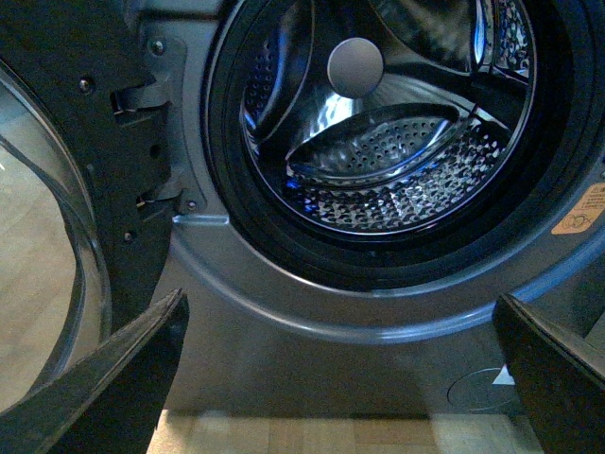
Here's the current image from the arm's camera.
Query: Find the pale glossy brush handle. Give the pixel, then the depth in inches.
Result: Not found
Query: Quick one: the machine near (285, 313) nearer the lens than the point at (32, 112)? (Y/N)
Result: N
Query: Give the pixel coordinates of the wooden floor.
Result: (321, 434)
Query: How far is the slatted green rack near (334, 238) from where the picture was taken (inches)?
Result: Not in this picture
